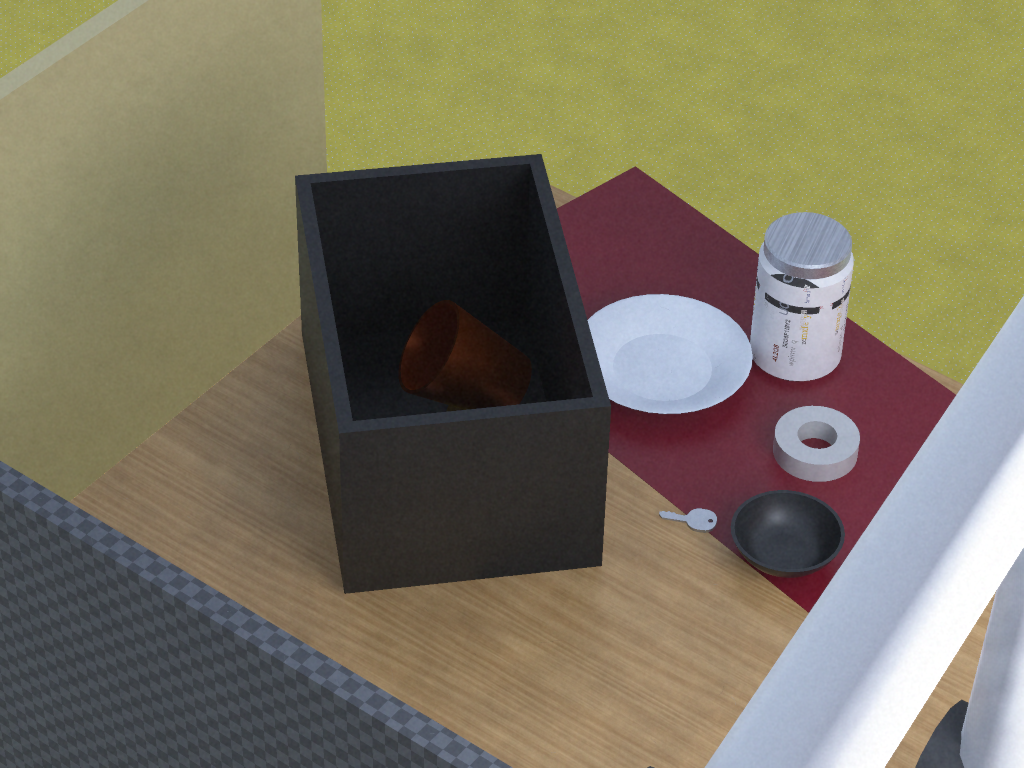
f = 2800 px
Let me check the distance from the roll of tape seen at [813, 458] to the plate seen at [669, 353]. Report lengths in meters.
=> 0.18
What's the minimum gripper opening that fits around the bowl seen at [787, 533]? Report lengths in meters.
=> 0.09
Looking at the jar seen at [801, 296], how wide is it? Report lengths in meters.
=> 0.08
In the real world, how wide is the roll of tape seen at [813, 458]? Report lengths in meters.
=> 0.07
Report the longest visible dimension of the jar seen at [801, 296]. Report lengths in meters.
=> 0.14
